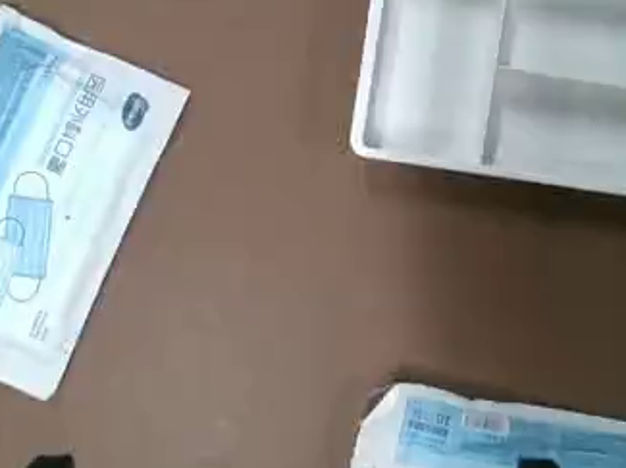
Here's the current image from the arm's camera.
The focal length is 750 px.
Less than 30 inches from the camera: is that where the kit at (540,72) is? yes
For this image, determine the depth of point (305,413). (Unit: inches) 21.3 inches
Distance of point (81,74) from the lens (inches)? 20.9 inches
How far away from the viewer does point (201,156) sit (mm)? 535 millimeters
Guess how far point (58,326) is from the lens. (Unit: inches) 21.3 inches
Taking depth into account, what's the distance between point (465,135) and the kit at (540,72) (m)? 0.069 meters
